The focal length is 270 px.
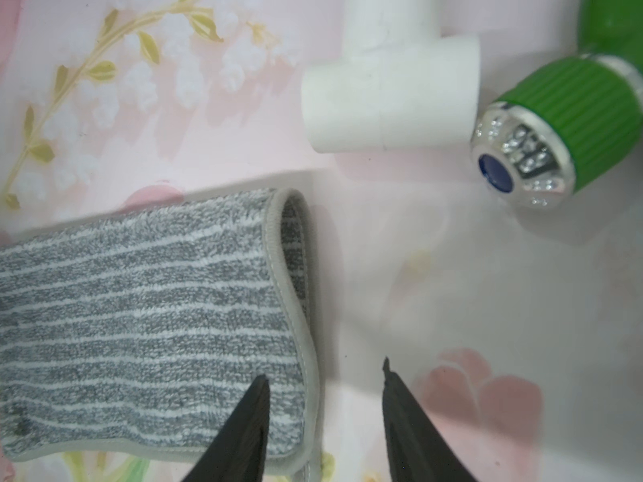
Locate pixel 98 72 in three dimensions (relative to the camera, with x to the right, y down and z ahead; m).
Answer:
(-0.155, -0.109, 0.187)

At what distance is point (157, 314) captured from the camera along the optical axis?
152 mm

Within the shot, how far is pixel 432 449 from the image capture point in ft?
0.207

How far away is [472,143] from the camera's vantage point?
9.5cm

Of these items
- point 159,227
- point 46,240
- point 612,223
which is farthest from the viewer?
point 46,240

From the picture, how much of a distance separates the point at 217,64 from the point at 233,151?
5.0 cm

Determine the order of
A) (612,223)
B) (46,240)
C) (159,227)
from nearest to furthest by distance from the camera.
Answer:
(612,223) < (159,227) < (46,240)

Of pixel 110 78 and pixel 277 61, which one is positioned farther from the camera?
pixel 110 78

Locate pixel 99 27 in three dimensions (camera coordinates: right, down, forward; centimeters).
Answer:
(-15.5, -13.9, 18.6)

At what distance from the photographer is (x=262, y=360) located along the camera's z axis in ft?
0.438

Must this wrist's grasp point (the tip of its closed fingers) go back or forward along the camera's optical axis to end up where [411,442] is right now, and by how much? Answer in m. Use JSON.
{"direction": "back", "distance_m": 0.029}

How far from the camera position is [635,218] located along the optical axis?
98 mm

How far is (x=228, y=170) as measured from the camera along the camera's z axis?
15.3 centimetres

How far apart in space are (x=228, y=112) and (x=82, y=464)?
0.791 ft

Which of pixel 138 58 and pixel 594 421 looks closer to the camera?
pixel 594 421

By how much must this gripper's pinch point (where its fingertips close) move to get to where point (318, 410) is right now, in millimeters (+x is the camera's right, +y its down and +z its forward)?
(-3, 29, 40)

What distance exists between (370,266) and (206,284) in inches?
3.26

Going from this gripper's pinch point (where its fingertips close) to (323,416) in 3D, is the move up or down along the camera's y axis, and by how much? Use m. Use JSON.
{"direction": "down", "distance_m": 0.032}

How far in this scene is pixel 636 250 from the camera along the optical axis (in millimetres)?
98

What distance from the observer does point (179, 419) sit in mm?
148

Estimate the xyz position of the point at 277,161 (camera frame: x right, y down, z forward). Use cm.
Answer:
(-2.3, -4.0, 14.3)

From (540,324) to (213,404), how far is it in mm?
156

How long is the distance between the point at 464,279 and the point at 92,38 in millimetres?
277

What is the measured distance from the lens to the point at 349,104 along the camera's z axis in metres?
0.097

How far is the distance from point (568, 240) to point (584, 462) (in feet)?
0.259

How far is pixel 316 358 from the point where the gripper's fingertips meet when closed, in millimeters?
41

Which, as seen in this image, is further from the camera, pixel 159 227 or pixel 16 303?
pixel 16 303
